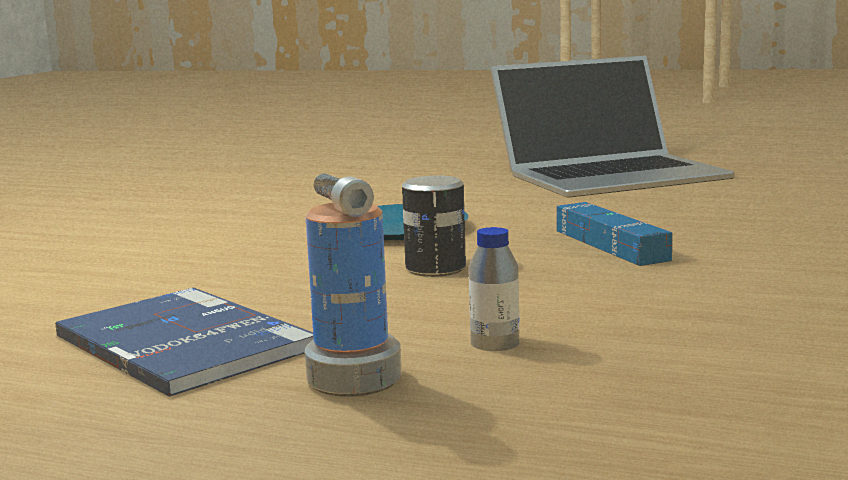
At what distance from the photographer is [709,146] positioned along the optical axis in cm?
205.9

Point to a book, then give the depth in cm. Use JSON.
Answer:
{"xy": [184, 339], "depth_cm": 100.8}

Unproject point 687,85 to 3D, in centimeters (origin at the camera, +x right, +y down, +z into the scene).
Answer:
(79.1, -46.4, 312.2)

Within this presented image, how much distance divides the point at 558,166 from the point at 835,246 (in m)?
0.621

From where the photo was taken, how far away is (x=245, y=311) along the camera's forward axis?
1087 millimetres

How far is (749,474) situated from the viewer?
2.400ft

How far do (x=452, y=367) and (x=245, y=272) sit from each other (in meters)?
0.426

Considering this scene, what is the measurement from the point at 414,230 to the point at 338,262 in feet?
1.204

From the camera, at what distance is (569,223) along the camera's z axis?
139.6cm

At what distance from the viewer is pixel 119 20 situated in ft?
14.485

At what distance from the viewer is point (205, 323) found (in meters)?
1.054

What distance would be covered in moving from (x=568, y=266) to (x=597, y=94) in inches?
28.72

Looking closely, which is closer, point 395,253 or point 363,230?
point 363,230

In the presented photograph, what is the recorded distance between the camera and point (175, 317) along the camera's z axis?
3.531 feet

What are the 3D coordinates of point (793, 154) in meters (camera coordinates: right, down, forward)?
(0.689, -0.159, 1.939)

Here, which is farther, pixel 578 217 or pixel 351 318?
pixel 578 217

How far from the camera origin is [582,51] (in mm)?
3723

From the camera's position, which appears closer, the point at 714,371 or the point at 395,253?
the point at 714,371
